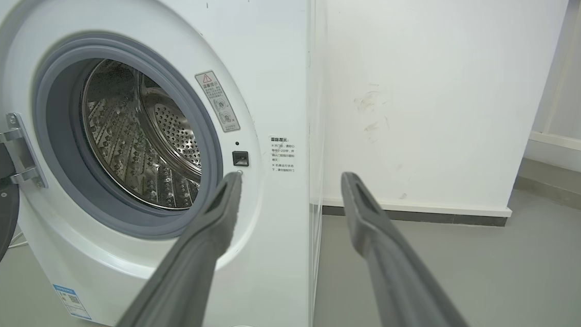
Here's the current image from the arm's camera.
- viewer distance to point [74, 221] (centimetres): 48.4
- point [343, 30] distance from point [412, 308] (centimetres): 88.8
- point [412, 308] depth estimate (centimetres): 6.1
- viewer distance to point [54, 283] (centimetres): 55.4
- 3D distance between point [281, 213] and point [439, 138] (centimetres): 74.1
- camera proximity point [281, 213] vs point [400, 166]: point [281, 213]
